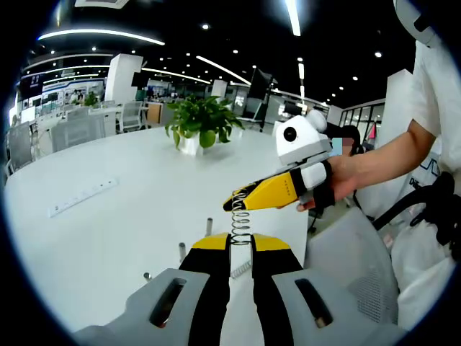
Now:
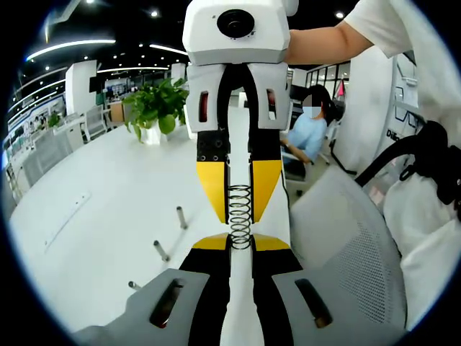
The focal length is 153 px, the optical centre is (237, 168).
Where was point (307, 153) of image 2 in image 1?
hidden
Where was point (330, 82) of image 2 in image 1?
[363, 123]
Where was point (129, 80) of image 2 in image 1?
[170, 85]
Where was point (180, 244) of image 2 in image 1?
hidden
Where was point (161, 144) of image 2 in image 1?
[197, 156]
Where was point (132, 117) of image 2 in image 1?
[174, 123]
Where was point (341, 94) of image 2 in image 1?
[372, 137]
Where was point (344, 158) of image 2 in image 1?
[365, 202]
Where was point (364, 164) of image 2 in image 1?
[383, 210]
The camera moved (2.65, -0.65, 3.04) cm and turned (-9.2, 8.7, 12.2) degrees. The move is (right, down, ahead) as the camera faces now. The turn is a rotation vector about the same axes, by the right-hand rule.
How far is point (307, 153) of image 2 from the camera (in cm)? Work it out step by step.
In image 1: hidden, so can't triangulate
Depth by eye ≈ 96.5 cm
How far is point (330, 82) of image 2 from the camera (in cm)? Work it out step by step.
In image 1: (363, 123)
Lens distortion: too large to triangulate
Depth by eye ≈ 369.3 cm
